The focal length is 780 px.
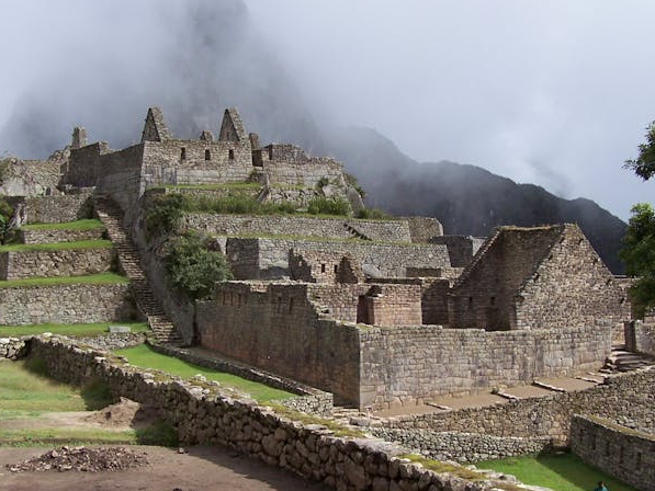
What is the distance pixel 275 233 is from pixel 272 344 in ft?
32.3

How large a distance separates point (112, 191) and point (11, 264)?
730cm

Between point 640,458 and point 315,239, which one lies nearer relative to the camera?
point 640,458

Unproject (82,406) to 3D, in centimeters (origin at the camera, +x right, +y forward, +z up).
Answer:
(-443, 1418, -291)

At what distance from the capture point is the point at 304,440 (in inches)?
340

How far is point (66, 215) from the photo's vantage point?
32.7 meters

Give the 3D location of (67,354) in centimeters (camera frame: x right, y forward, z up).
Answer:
(-587, 1772, -247)

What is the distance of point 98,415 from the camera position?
12457mm

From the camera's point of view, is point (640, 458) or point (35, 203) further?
point (35, 203)

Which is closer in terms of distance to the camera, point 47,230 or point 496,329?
point 496,329

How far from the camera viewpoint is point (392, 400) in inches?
611

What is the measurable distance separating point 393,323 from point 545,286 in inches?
207

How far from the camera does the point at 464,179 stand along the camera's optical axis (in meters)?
57.9

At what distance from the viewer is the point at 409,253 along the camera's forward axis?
29466 mm

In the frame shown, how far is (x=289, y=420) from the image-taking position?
9.09 meters

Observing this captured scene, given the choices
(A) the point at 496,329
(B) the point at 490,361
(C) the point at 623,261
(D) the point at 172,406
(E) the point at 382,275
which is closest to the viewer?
(D) the point at 172,406

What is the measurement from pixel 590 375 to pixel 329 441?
12.9 meters

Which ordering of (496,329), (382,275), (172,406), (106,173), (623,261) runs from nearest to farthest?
(172,406), (623,261), (496,329), (382,275), (106,173)

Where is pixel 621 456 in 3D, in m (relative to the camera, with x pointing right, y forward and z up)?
(5.71, 15.03, -4.10)

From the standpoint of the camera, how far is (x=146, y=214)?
98.0 feet

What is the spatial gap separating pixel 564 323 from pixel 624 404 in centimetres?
528

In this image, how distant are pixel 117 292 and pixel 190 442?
16878 mm

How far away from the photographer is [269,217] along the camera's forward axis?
2906cm
